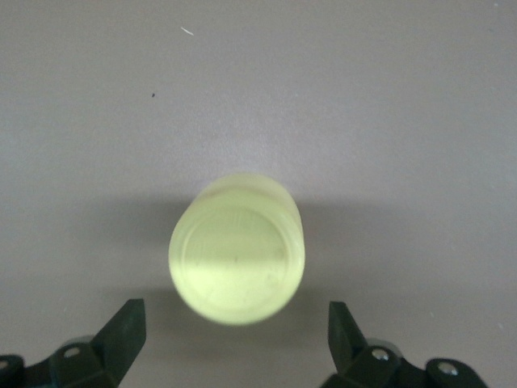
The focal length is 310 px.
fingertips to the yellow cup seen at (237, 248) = 5.6 centimeters
